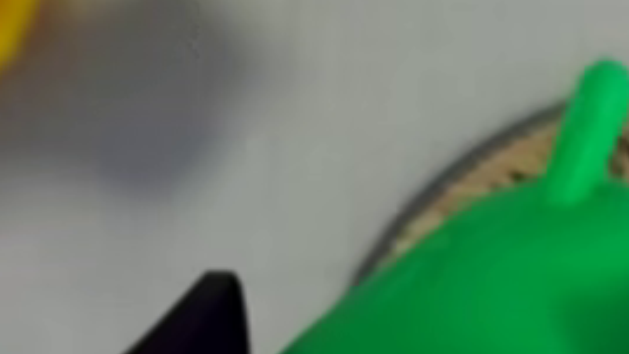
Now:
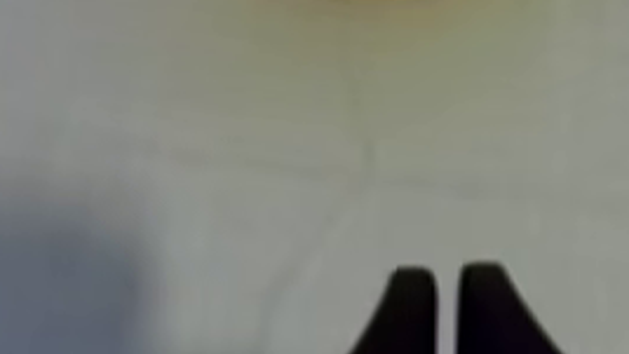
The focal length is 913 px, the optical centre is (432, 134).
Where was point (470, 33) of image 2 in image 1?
[20, 118]
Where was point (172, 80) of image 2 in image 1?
out of view
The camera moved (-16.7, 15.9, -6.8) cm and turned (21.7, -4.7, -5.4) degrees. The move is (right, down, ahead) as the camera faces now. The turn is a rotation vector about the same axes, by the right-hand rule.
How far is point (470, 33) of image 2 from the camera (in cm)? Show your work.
Match in image 1: (20, 118)
Lens distortion: too large to triangulate
Estimated depth ~ 41.5 cm
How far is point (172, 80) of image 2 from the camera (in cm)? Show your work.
Match in image 1: out of view, so can't triangulate
Estimated depth ~ 39.1 cm
